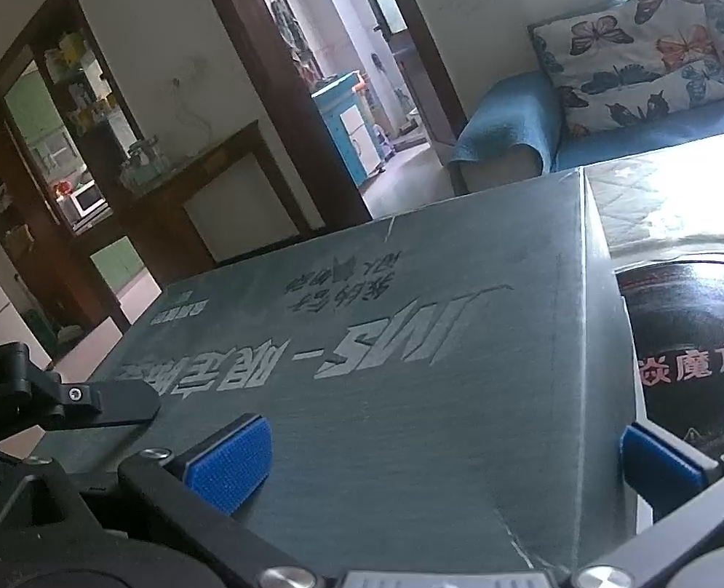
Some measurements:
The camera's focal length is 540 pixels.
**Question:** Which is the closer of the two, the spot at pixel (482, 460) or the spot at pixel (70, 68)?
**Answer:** spot at pixel (482, 460)

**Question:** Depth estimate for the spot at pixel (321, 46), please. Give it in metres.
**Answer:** 3.46

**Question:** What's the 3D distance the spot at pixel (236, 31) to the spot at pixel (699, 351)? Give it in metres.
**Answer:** 2.38

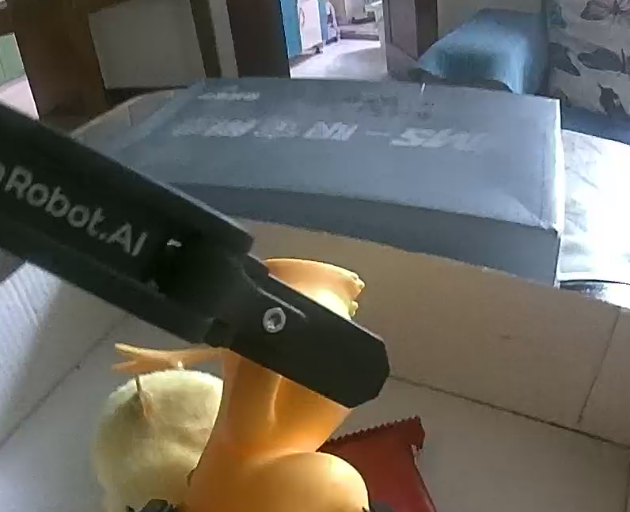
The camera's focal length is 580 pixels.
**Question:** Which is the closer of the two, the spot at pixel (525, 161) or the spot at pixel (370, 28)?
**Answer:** spot at pixel (525, 161)

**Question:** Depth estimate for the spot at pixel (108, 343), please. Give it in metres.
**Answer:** 0.29

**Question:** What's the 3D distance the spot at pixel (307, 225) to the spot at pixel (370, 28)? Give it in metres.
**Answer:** 3.46

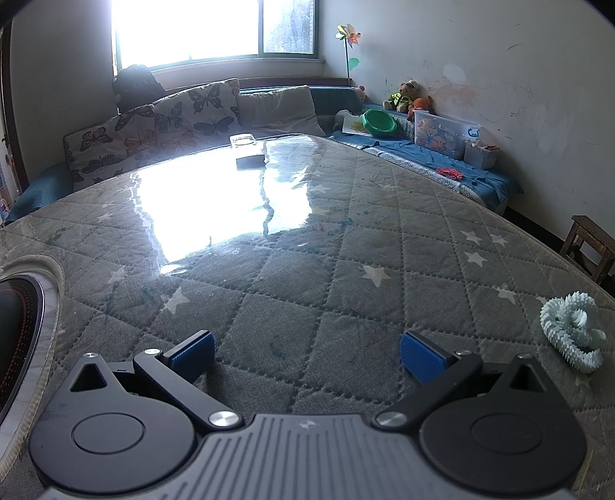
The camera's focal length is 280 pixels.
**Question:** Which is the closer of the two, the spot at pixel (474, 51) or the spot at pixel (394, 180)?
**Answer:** spot at pixel (394, 180)

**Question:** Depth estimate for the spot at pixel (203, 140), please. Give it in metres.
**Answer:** 1.63

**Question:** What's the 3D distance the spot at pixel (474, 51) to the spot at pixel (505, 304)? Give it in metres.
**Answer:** 2.12

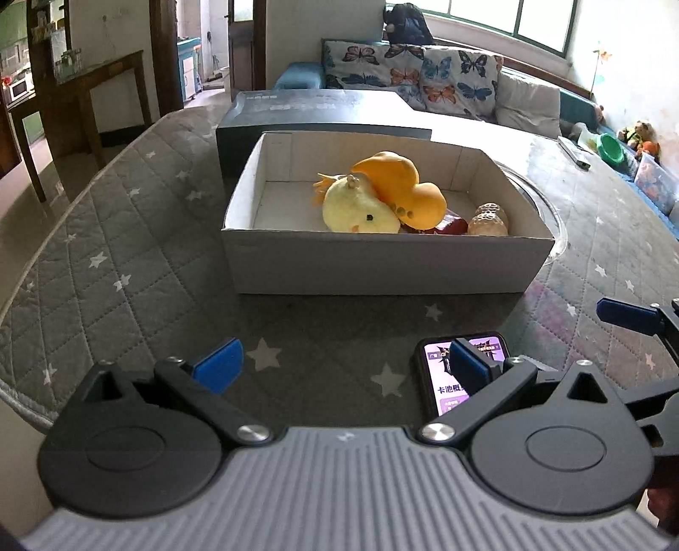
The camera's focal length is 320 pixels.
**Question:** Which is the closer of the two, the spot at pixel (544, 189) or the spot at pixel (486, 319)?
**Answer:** spot at pixel (486, 319)

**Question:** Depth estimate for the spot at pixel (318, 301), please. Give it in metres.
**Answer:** 0.26

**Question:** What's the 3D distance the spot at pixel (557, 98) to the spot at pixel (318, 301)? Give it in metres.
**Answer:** 2.51

